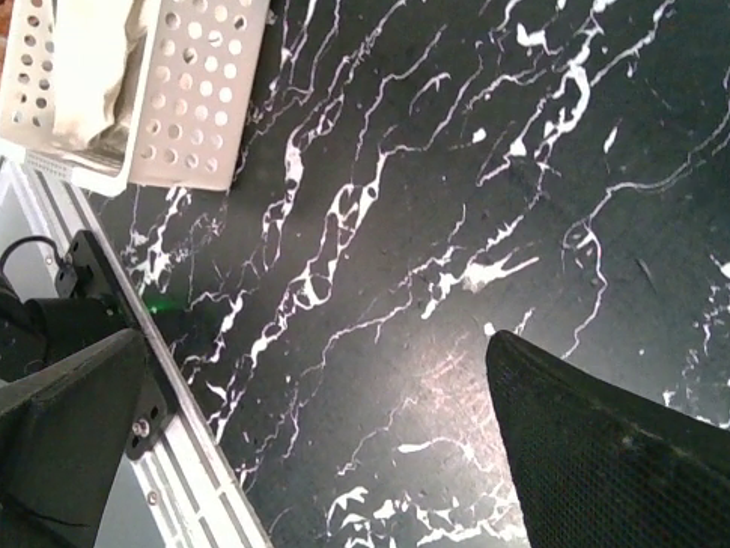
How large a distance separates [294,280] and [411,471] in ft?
0.418

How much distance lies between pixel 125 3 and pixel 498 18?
244 mm

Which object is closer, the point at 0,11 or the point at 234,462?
the point at 234,462

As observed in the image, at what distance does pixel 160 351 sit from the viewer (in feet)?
1.427

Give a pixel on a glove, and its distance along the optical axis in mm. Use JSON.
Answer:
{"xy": [115, 33], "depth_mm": 374}

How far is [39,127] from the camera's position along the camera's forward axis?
1.488 ft

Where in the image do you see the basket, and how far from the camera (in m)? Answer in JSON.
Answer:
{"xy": [197, 47], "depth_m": 0.337}

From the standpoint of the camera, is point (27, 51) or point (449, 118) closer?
point (449, 118)

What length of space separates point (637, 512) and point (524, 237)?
193mm

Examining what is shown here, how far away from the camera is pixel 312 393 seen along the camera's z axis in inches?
13.35

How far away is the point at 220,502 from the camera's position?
0.385m

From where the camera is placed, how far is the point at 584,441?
9.8cm

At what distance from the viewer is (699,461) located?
0.072 meters

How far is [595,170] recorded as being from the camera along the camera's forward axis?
249 millimetres

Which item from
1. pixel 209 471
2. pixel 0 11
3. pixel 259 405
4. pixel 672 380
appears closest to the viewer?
pixel 672 380

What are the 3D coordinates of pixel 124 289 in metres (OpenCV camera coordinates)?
(-0.196, 0.013, 0.469)

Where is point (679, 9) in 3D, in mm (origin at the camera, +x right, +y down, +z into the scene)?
(121, -102, 232)

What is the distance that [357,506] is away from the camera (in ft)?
1.037

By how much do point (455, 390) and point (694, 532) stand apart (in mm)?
215
